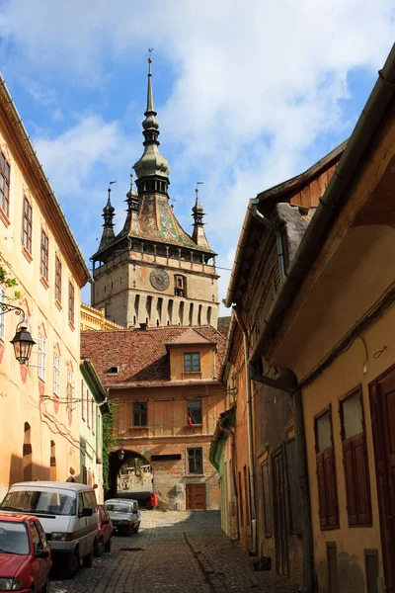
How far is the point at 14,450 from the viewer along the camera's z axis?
1877 cm

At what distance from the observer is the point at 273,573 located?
1529cm

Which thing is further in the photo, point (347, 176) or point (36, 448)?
point (36, 448)

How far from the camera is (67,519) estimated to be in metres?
15.0

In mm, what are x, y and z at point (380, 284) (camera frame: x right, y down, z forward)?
(1685, -114, 7375)

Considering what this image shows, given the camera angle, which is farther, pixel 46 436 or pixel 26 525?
pixel 46 436

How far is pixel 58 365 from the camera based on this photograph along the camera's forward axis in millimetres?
25547

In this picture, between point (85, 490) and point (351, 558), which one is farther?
point (85, 490)

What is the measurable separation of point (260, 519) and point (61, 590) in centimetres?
681

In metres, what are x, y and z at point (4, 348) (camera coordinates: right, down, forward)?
(-4.33, 1.16, 18.00)

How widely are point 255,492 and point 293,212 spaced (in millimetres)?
8416

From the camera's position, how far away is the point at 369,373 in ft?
26.6

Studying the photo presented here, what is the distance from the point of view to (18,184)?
65.6 feet

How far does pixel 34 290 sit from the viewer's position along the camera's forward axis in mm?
21516

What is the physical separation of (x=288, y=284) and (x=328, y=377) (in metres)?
1.86

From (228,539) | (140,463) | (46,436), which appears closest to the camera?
(46,436)

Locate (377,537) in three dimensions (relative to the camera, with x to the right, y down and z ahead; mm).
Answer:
(1788, 2386, 7957)

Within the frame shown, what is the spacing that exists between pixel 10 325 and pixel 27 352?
13.4ft

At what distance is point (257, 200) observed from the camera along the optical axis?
45.2 ft

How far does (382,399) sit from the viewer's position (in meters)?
7.68

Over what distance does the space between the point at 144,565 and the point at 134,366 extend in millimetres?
31747

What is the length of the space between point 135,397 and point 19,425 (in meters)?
29.0

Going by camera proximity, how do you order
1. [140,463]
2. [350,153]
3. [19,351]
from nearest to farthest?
[350,153]
[19,351]
[140,463]
